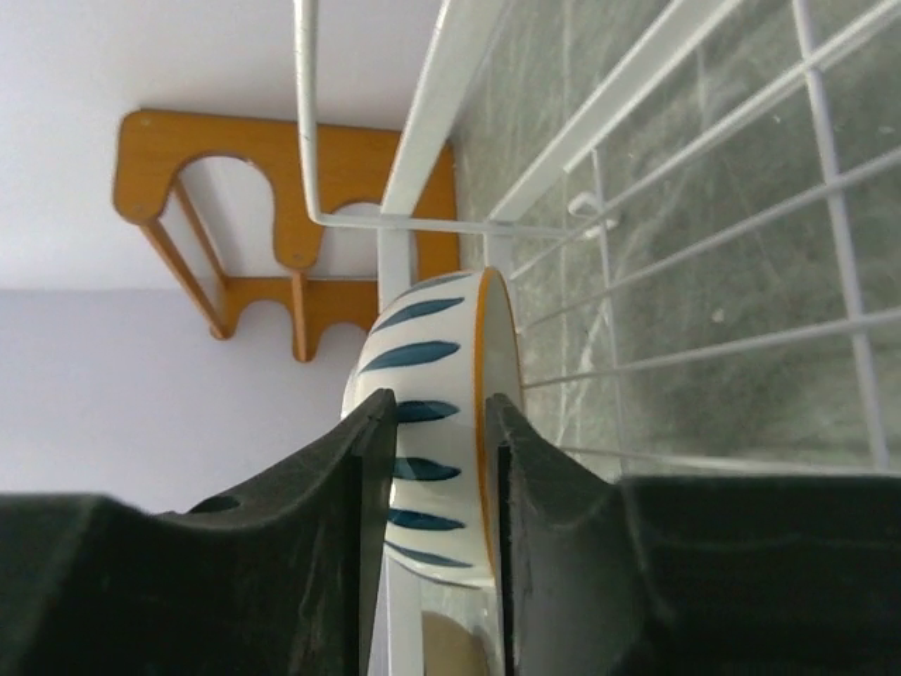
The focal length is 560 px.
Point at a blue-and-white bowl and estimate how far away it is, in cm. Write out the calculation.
Position in the image: (439, 348)
Edges: (406, 568), (452, 273)
Size in pixels = √((452 - 406)² + (568 - 273)²) = 299 px
Actual size ≈ 9.2 cm
Distance = focal length × actual size / size in pixels = 560 × 9.2 / 299 = 17.2 cm
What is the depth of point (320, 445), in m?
0.099
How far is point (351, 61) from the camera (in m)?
0.456
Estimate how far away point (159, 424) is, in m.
0.919
